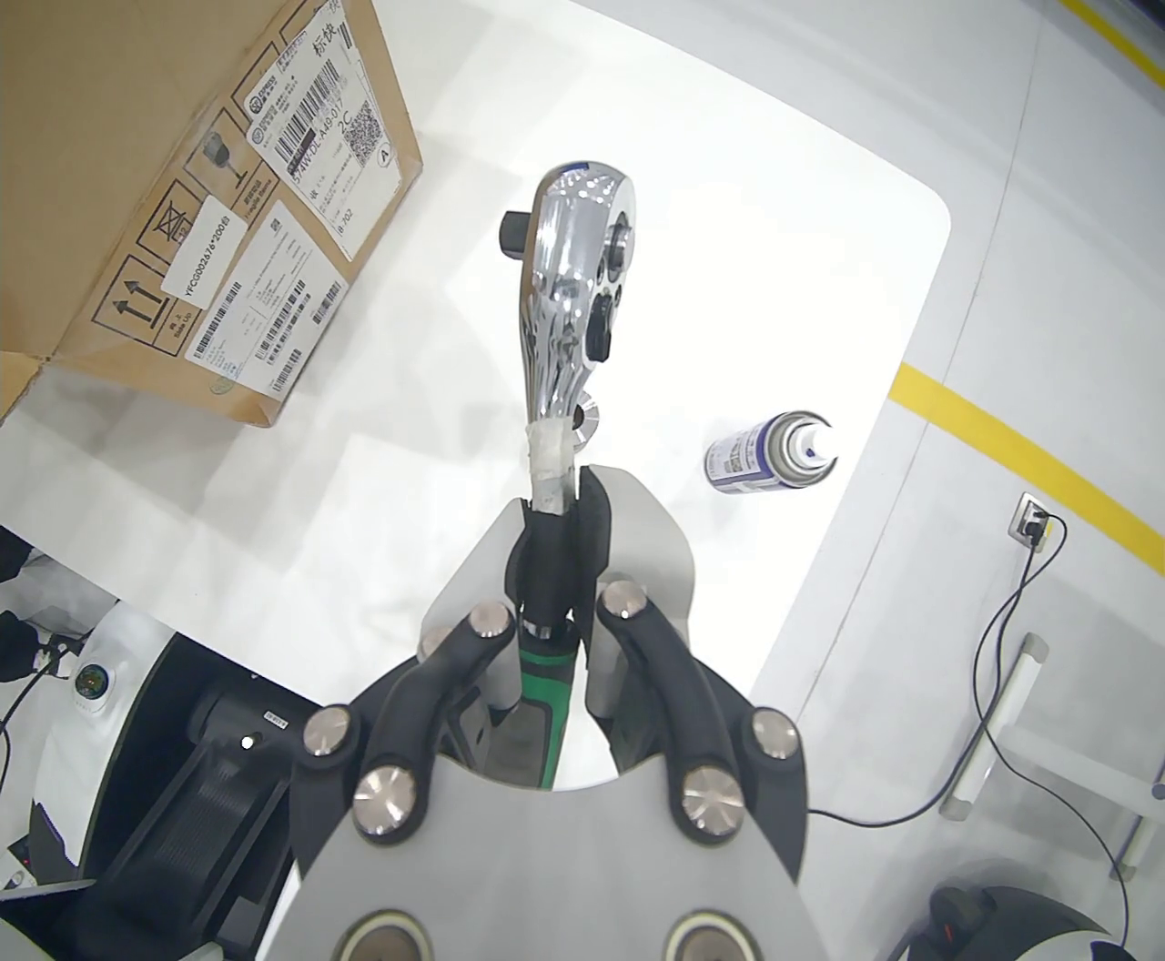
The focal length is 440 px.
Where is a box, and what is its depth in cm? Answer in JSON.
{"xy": [201, 207], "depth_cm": 18.8}
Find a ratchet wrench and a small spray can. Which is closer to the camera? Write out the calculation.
Ratchet wrench: pixel (572, 299), depth ≈ 10.2 cm
Small spray can: pixel (768, 453), depth ≈ 24.6 cm
Compare the depths: 10.2 < 24.6
Answer: ratchet wrench
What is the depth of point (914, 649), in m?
0.94
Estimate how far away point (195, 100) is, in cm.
15.7
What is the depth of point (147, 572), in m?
0.31
